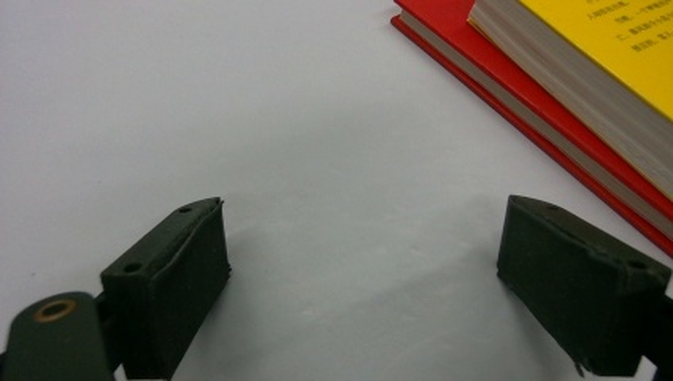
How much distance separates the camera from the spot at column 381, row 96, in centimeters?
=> Roughly 13.1 cm from the viewpoint.
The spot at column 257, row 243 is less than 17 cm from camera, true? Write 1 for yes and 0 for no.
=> 1
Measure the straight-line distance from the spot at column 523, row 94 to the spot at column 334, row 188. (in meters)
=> About 0.072 m.
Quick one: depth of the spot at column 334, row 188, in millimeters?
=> Approximately 112 mm.
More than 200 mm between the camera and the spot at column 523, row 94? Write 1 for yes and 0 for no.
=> 0
